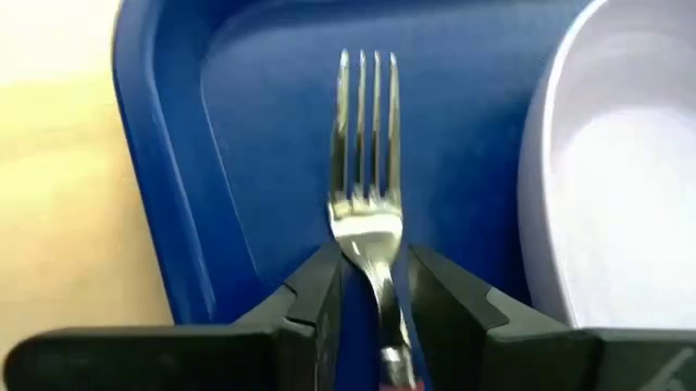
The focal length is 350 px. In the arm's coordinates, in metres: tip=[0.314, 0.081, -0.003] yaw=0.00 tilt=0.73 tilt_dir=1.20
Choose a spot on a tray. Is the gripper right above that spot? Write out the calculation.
Tray: pixel (225, 63)
Spot straight below the gripper: (382, 259)
Error right in the picture ≈ -0.053 m
Error up in the picture ≈ 0.066 m
Picture right, in the arm's axes = (cos(yaw), sin(yaw)) = (cos(0.00), sin(0.00)) = (1.000, 0.000)
Picture up, in the arm's axes = (-sin(yaw), cos(yaw)) = (0.000, 1.000)
Move = error right * picture right + error up * picture up = -0.053 * (1.000, 0.000) + 0.066 * (0.000, 1.000) = (-0.053, 0.066) m
Target = tip + move = (0.314, 0.081) + (-0.053, 0.066) = (0.261, 0.147) m
Distance to move = sqrt((-0.053)^2 + 0.066^2) = 0.085 m
Lined up (within 0.02 m)? 0.085 >= 0.02, so no
